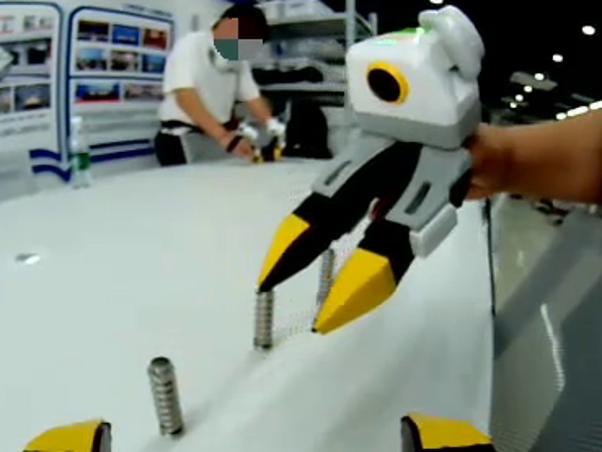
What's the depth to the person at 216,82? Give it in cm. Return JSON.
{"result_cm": 148.4}
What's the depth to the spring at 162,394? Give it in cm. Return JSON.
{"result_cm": 16.2}
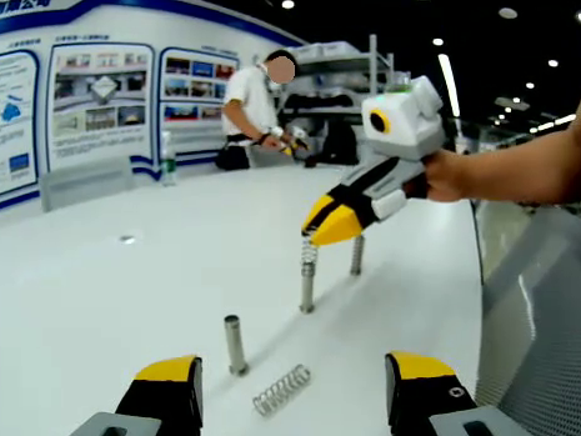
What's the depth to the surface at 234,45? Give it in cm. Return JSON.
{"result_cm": 244.4}
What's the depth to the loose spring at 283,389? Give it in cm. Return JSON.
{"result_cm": 17.1}
